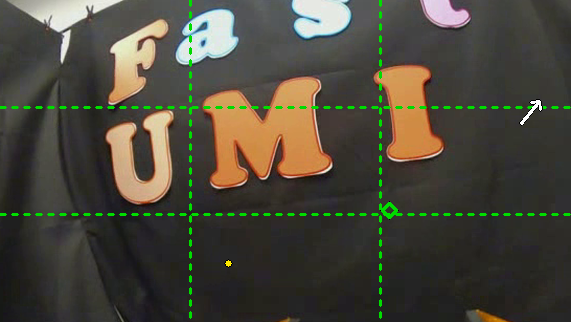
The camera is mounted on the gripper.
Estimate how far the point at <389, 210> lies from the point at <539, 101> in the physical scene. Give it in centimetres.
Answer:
roughly 65.8 cm
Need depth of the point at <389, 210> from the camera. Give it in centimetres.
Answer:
roughly 95.4 cm
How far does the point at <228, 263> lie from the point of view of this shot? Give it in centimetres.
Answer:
roughly 105.9 cm
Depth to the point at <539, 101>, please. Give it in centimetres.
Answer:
roughly 87.9 cm
